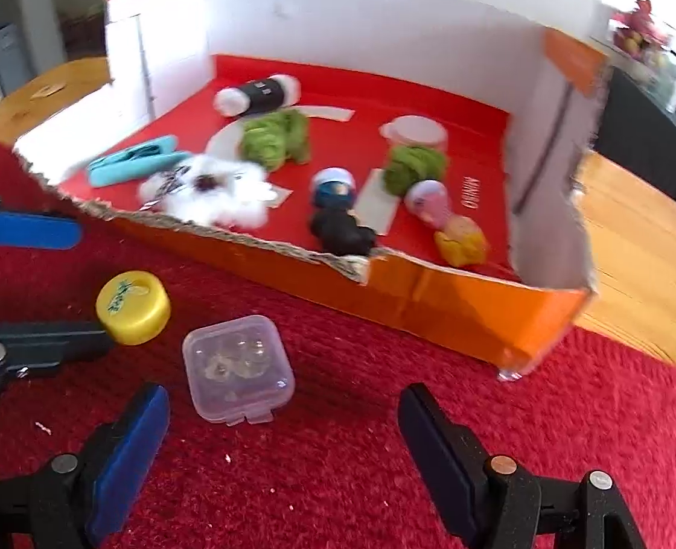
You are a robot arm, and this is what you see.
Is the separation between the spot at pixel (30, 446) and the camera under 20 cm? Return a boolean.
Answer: True
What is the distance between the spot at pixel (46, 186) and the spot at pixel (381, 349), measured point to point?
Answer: approx 16.1 cm
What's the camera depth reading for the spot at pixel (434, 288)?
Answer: I'd estimate 10.1 cm.
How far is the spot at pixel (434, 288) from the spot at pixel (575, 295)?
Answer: I get 4.6 cm.
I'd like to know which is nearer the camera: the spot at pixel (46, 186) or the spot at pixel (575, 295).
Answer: That would be the spot at pixel (575, 295).
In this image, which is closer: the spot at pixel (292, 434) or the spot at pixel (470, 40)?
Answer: The spot at pixel (292, 434) is the nearer one.
